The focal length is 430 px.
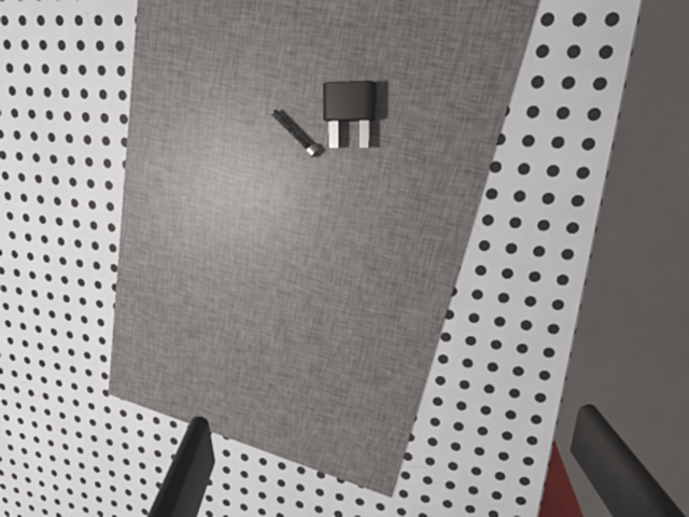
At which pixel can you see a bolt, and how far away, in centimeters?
(296, 135), 31.5 centimeters

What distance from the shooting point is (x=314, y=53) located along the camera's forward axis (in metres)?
0.306

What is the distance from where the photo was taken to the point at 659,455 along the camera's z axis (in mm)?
1212

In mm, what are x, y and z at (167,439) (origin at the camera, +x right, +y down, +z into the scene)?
(-171, 175, 416)

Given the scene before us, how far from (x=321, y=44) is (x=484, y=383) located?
0.277 meters

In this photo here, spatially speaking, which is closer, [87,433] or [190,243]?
[190,243]

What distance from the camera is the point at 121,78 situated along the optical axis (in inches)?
13.63

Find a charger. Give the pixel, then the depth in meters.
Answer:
[349,108], 0.293 meters

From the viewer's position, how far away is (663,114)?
1.038 m

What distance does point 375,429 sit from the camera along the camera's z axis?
0.359 metres

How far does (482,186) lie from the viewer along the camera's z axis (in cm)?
29.9

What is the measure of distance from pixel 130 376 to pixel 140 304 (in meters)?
0.076

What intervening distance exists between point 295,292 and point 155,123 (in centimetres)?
17.6

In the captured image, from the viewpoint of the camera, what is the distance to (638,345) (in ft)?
3.814

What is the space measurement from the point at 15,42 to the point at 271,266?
0.287 meters

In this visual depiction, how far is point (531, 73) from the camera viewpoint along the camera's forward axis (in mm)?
279

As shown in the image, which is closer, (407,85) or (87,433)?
(407,85)

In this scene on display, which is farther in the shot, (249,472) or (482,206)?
(249,472)

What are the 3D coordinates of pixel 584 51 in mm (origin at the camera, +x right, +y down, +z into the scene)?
(150, -129, 270)
